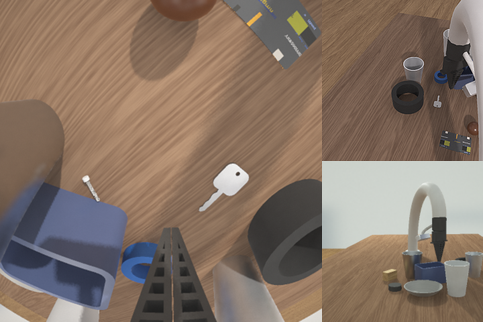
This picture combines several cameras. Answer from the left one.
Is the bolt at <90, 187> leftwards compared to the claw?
Yes.

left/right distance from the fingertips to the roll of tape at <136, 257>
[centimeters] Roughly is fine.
Around 3 centimeters to the left.

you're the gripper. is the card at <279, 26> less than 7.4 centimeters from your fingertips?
No.

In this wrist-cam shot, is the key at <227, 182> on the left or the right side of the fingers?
Pretty sure it's right.

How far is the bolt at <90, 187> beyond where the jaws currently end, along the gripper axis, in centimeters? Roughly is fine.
Still 5 centimeters.

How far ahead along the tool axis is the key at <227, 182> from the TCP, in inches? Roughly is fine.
Roughly 2 inches.

